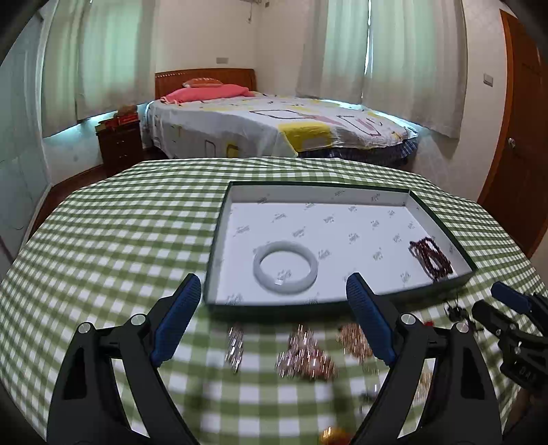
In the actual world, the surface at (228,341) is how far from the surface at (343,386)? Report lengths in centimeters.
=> 10.4 cm
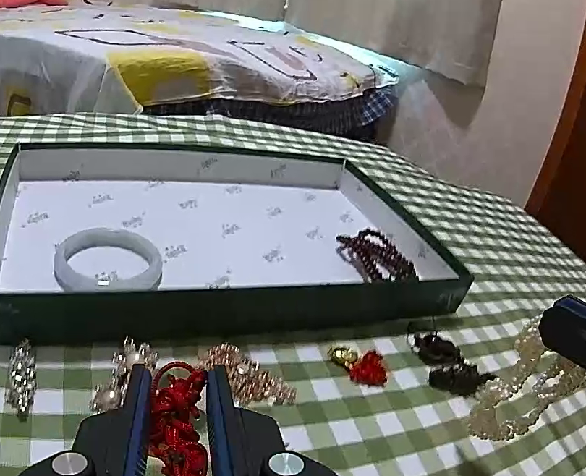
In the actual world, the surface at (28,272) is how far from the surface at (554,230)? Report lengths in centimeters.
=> 198.6 cm
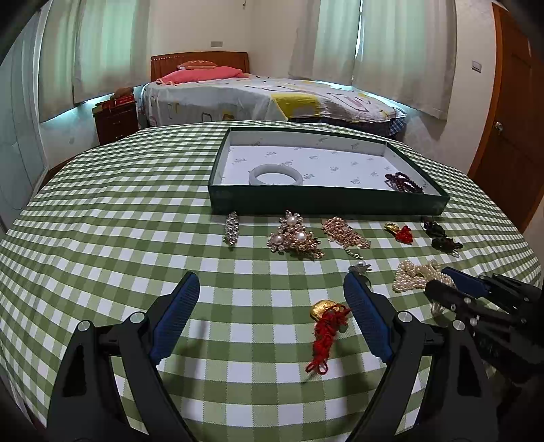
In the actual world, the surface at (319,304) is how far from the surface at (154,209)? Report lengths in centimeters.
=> 19.8 cm
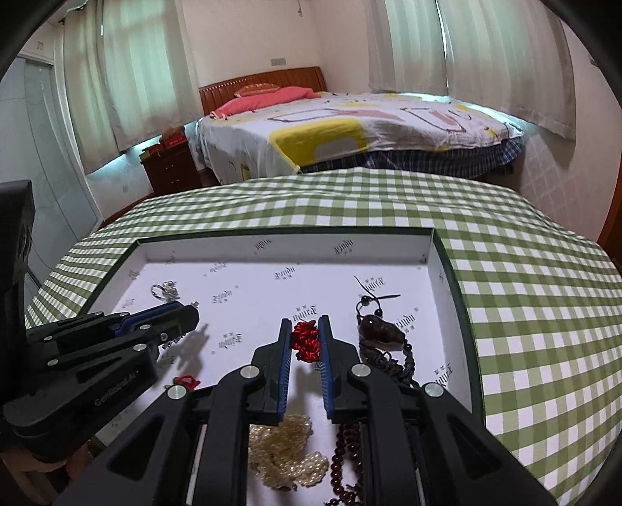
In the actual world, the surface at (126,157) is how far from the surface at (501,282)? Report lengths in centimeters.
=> 268.7 cm
